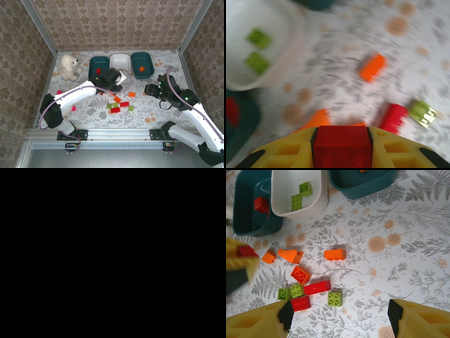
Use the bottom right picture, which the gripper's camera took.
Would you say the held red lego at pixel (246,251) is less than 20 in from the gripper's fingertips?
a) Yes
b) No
a
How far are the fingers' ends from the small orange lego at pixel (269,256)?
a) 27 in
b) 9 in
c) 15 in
c
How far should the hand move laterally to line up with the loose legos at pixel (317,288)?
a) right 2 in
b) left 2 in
b
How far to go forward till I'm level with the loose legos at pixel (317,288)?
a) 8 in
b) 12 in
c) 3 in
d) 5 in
a
